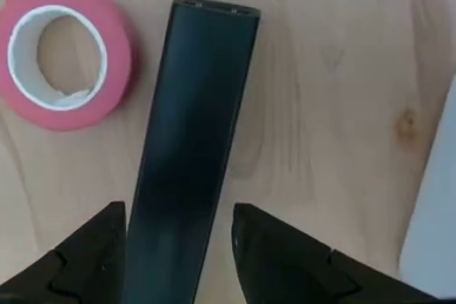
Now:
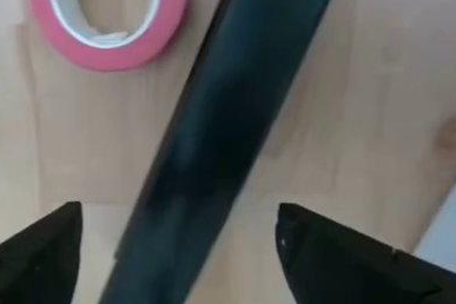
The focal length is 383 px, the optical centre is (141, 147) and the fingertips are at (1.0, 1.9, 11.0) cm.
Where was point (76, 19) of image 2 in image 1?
[39, 87]
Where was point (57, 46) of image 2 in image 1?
[25, 115]
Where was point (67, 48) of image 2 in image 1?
[35, 116]
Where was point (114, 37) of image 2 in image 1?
[78, 95]
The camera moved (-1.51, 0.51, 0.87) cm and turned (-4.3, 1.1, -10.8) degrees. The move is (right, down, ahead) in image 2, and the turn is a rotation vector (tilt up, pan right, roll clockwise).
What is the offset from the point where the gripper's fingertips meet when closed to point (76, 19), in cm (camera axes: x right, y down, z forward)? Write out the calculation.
In image 1: (39, 87)
Lens distortion: small
Without the rotation = (39, 87) rotated by (4.3, -1.1, 10.8) degrees = (45, 38)
Parallax in x = 45 − 76 = -31 px
Pixels from centre = 45 − 141 = -96 px
Depth = (focal length × move right − pixels from centre × move ahead) ÷ parallax = (383 × (-1.51) − (-96) × 0.87) ÷ (-31) = (-578.33 − (-83.52)) ÷ (-31) = -494.81 ÷ (-31) = 16.0 cm
Right of the camera = (x − centre x) × depth ÷ focal length = (76 − 141) × 16.0 ÷ 383 = -2.7 cm
Down from the camera = (y − centre y) × depth ÷ focal length = (19 − 147) × 16.0 ÷ 383 = -5.3 cm
Offset = (right, down, depth) − fingertips = (-2.7, -5.3, 16.0) − (1.0, 1.9, 11.0) = (-3.7, -7.2, 5.0) cm
Would the fingertips close on that exact spot? no
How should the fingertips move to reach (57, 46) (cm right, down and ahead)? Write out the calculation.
In image 1: (25, 115)
Lens distortion: small
Without the rotation = (25, 115) rotated by (4.3, -1.1, 10.8) degrees = (27, 63)
Parallax in x = 27 − 57 = -30 px
Pixels from centre = 27 − 141 = -114 px
Depth = (focal length × move right − pixels from centre × move ahead) ÷ parallax = (383 × (-1.51) − (-114) × 0.87) ÷ (-30) = (-578.33 − (-99.18)) ÷ (-30) = -479.15 ÷ (-30) = 16.0 cm
Right of the camera = (x − centre x) × depth ÷ focal length = (57 − 141) × 16.0 ÷ 383 = -3.5 cm
Down from the camera = (y − centre y) × depth ÷ focal length = (46 − 147) × 16.0 ÷ 383 = -4.2 cm
Offset = (right, down, depth) − fingertips = (-3.5, -4.2, 16.0) − (1.0, 1.9, 11.0) = (-4.5, -6.1, 5.0) cm
Would the fingertips close on that exact spot? no
